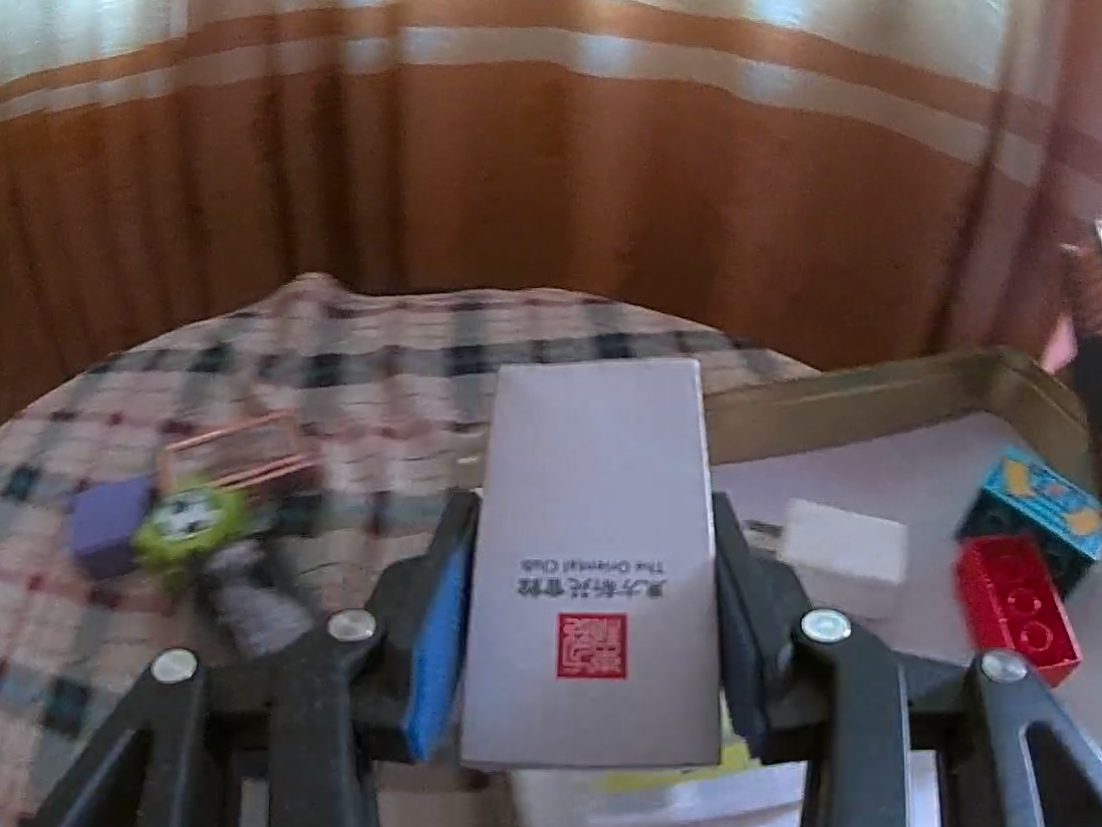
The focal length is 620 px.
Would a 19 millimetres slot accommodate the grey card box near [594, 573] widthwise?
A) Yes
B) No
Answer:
B)
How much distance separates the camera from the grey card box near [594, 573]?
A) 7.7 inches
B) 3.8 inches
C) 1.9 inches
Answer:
B)
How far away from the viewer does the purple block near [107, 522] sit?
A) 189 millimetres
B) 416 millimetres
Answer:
A)
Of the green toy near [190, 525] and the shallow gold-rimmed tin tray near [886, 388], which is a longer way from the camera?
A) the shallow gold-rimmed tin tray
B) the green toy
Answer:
A)
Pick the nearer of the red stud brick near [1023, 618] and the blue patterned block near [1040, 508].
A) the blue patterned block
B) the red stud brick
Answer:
B)
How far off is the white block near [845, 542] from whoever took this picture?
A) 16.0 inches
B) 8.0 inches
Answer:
B)
